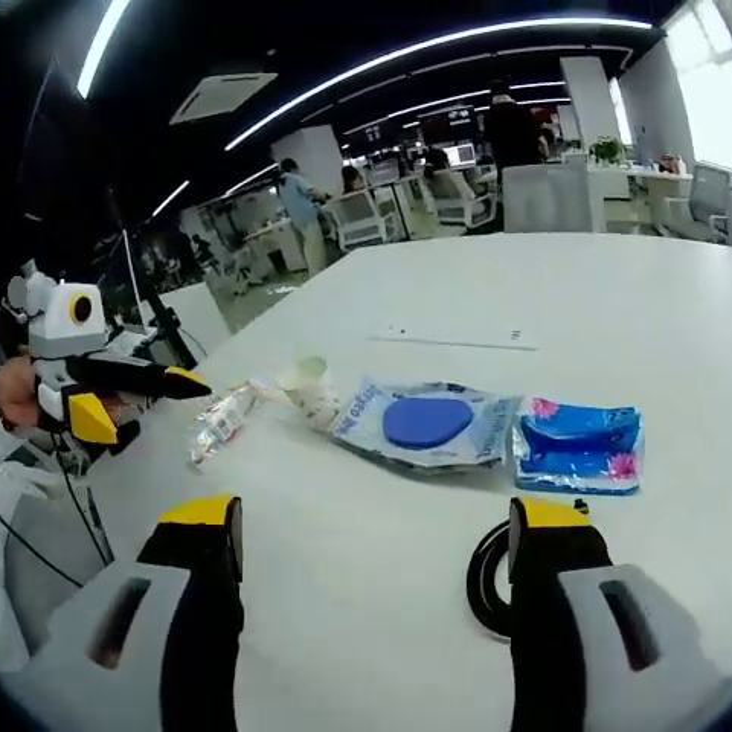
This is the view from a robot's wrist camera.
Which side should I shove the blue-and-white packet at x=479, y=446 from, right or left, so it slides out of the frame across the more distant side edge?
right
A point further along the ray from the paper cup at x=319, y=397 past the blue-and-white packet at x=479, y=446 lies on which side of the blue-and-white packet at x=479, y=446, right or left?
right
